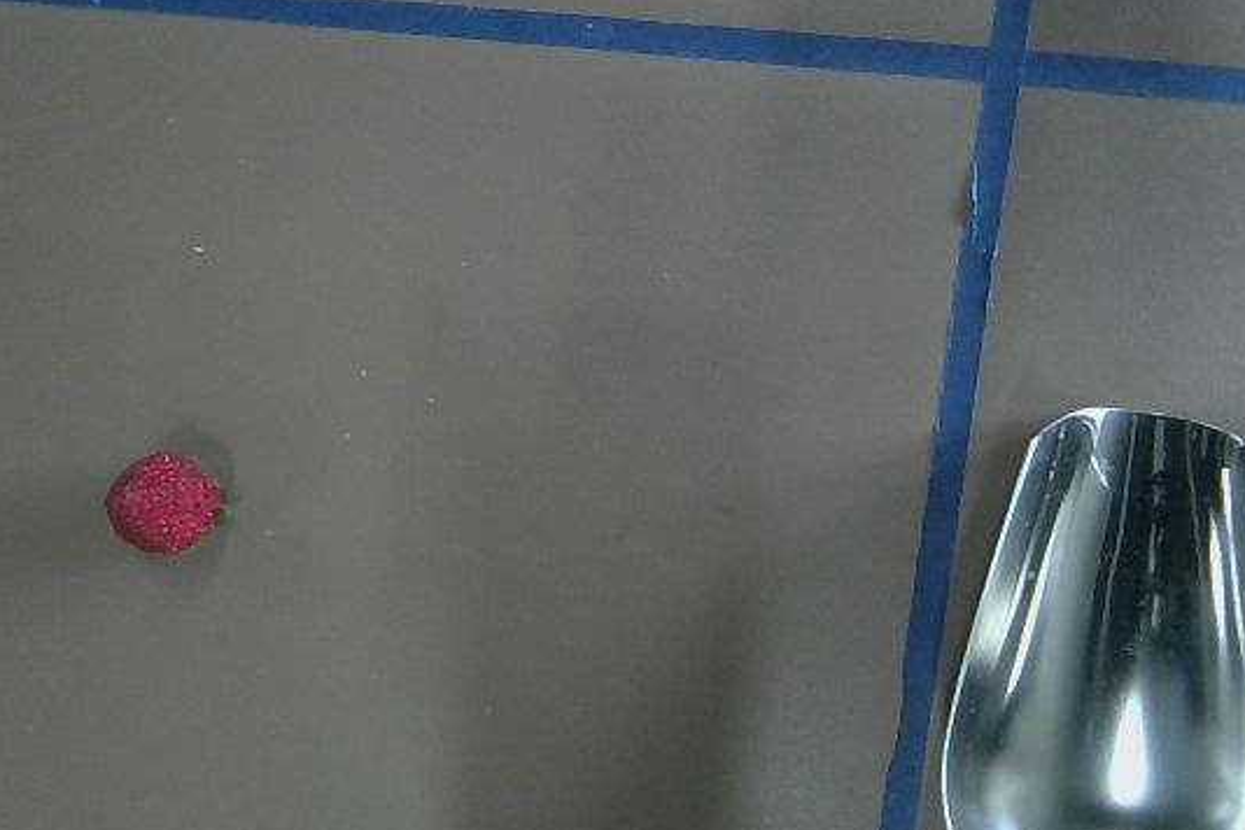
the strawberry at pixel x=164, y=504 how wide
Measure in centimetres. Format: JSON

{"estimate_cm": 3.0}

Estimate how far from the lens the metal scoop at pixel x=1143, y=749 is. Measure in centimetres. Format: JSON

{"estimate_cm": 28.7}

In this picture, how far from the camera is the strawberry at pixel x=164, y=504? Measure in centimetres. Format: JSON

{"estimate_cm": 32.0}

